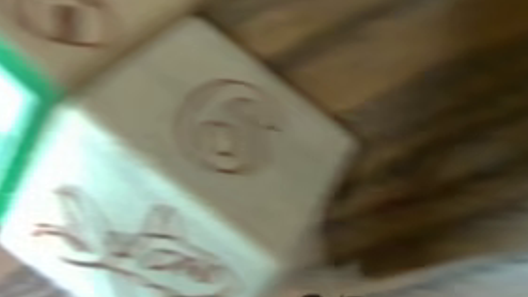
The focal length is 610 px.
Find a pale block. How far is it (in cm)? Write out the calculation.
Position in the image: (190, 156)
Edge pixels: (66, 106), (284, 269)
Span in pixels = √((284 - 66)² + (269 - 106)²) = 272 px
Physical span ≈ 3.0 cm
Distance = focal length × physical span / span in pixels = 610 × 3.0 / 272 = 6.7 cm
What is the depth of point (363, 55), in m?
0.085
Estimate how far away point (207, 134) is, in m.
0.076
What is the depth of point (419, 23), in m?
0.081
